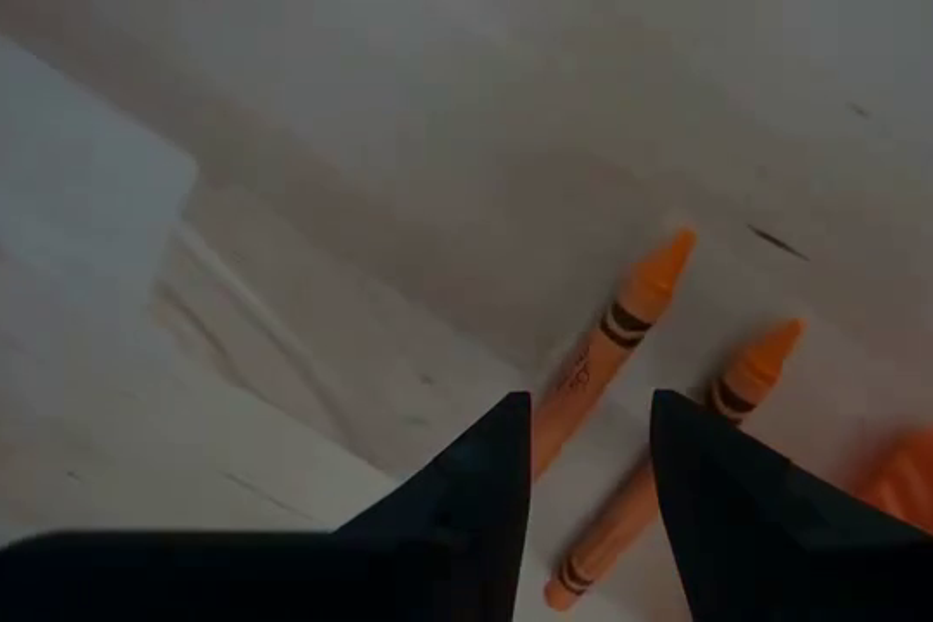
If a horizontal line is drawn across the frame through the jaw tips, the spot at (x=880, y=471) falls below it.
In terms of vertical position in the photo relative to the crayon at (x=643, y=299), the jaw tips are further down.
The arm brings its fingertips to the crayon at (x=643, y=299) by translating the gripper 1.0 cm right, 2.0 cm up and 0.6 cm forward.
